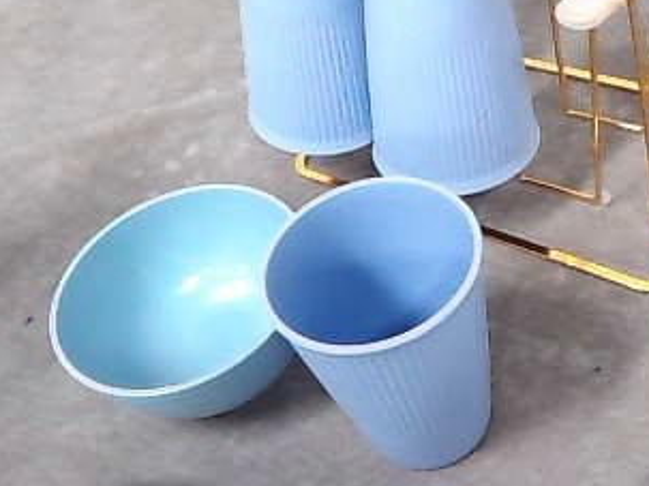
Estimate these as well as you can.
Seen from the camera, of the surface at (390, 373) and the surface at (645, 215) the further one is the surface at (645, 215).
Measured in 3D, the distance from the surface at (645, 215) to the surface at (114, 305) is 26.0 cm.
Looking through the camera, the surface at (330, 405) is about 44.0 cm away.
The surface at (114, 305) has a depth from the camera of 47.4 cm.
